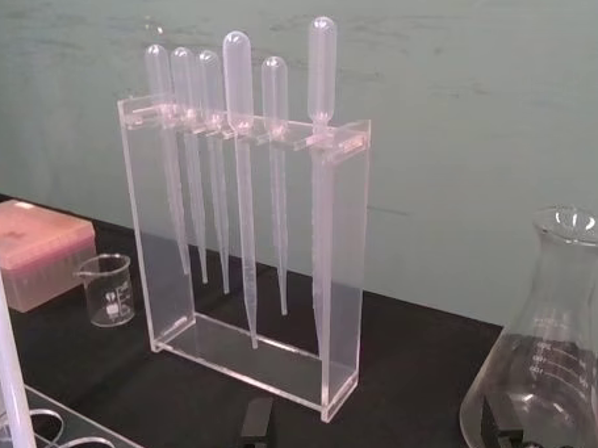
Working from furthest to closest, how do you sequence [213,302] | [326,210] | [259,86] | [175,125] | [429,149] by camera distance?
1. [259,86]
2. [429,149]
3. [213,302]
4. [175,125]
5. [326,210]

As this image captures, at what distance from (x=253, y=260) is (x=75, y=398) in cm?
15.8

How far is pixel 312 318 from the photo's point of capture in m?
0.44

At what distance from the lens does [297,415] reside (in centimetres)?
34.0

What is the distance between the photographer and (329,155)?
274 mm

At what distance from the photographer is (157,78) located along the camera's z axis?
0.33 meters

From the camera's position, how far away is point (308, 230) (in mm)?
771

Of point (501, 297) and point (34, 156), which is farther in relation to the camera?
point (34, 156)

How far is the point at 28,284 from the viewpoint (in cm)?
45.7

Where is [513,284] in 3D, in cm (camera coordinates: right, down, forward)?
(29.0, 8.2, 67.4)

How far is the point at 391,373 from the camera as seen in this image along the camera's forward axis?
0.38 m

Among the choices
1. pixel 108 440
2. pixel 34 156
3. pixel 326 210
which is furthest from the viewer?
pixel 34 156

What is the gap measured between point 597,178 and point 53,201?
1056 mm

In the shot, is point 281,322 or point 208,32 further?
point 208,32

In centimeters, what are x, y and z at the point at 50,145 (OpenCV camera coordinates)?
(-50.1, -16.0, 110.0)

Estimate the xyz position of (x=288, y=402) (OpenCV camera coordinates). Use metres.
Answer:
(-0.007, 0.121, 0.350)

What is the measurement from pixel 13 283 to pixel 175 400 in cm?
18.8

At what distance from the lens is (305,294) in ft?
1.56

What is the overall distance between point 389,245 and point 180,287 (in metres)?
0.41

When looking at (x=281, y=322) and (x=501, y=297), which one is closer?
(x=281, y=322)

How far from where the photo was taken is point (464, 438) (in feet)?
1.03

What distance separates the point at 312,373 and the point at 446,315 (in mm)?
139

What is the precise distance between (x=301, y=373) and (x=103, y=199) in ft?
2.68
